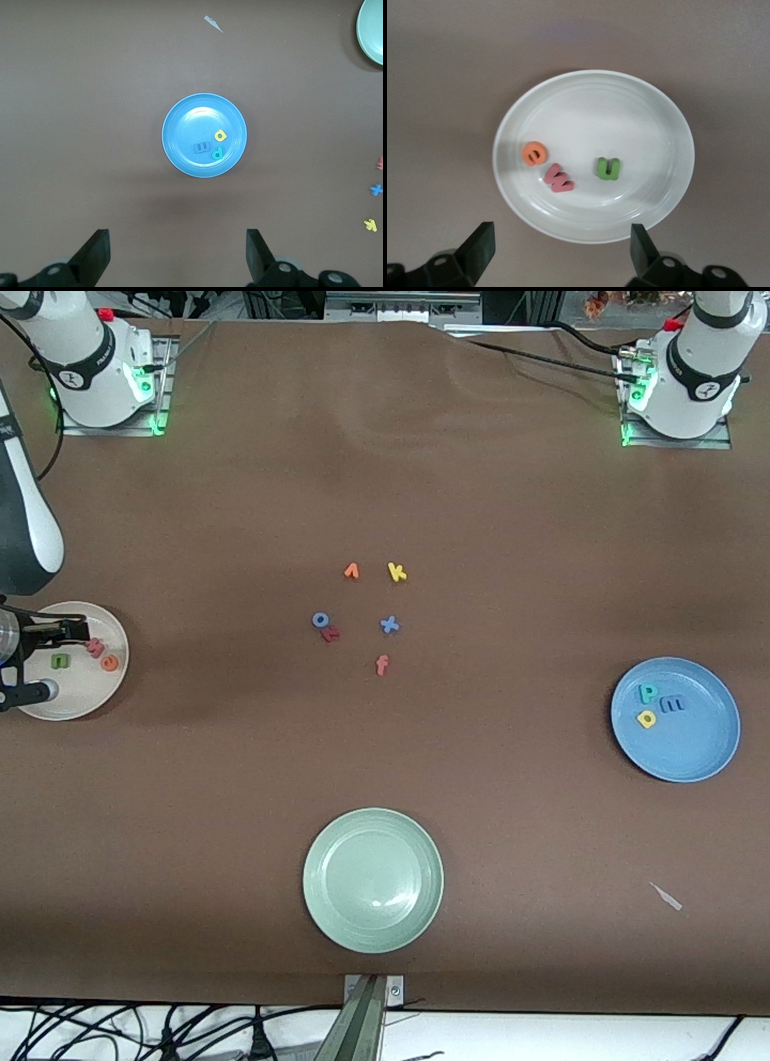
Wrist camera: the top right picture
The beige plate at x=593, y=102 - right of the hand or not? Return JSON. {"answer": true}
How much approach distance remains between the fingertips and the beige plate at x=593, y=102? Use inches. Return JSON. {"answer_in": 2.7}
